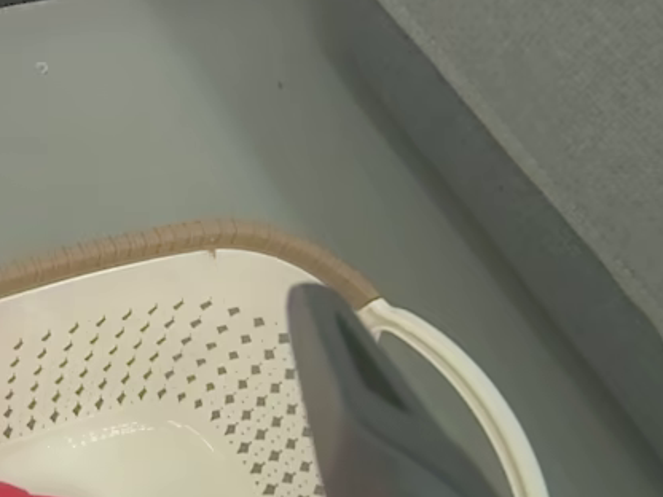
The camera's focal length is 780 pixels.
Between the spot at pixel x=212, y=328 and the spot at pixel x=380, y=8, the more distant from the lens is the spot at pixel x=380, y=8.
The vector from the spot at pixel x=102, y=351 to the spot at pixel x=136, y=183 has a length of 17.8 cm.
From the viewpoint of this photo, the spot at pixel x=11, y=285 is 26.8 cm away.
